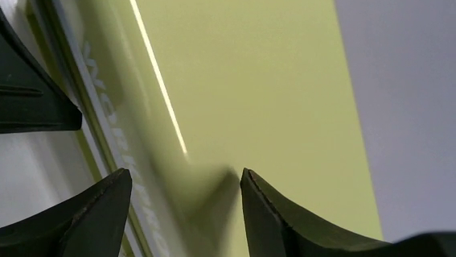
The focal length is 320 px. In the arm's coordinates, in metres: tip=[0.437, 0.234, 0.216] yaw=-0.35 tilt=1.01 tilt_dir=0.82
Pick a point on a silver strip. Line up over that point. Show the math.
Silver strip: pixel (36, 4)
Going straight down, the gripper lands at: (185, 176)
Error right in the picture ≈ -0.055 m
Error up in the picture ≈ 0.114 m
Picture right, in the arm's axes = (cos(yaw), sin(yaw)) = (cos(-0.35), sin(-0.35)) = (0.939, -0.343)
Picture up, in the arm's axes = (-sin(yaw), cos(yaw)) = (0.343, 0.939)
Move = error right × picture right + error up × picture up = -0.055 × (0.939, -0.343) + 0.114 × (0.343, 0.939) = (-0.013, 0.126) m
Target = tip + move = (0.437, 0.234) + (-0.013, 0.126) = (0.424, 0.360) m
Distance to move = √((-0.013)² + 0.126²) = 0.127 m
Lined up already (within 0.02 m)? 0.127 ≥ 0.02, so no
